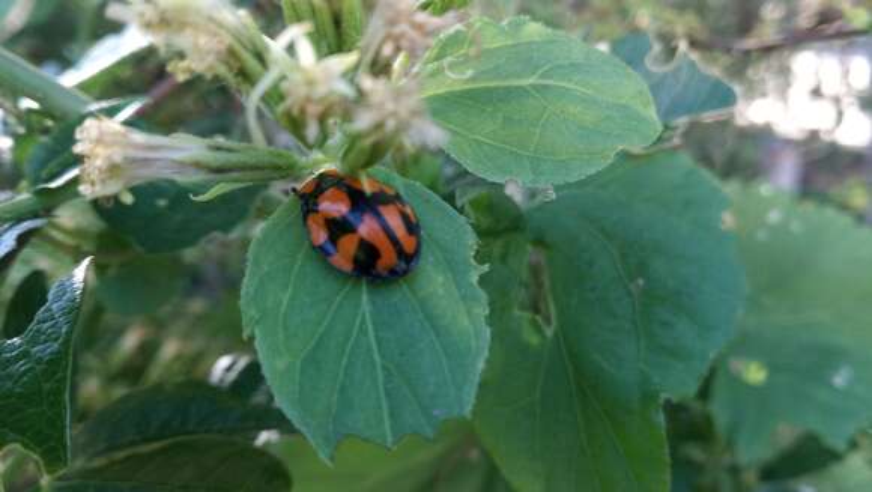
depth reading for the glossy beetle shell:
7 cm
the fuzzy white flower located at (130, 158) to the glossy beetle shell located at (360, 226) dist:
1 cm
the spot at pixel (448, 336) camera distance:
7 cm
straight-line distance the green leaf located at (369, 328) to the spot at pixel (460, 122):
1 cm
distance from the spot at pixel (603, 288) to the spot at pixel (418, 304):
2 cm
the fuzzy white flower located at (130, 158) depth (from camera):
7 cm
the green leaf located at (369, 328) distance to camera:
7 cm
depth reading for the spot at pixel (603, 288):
8 cm
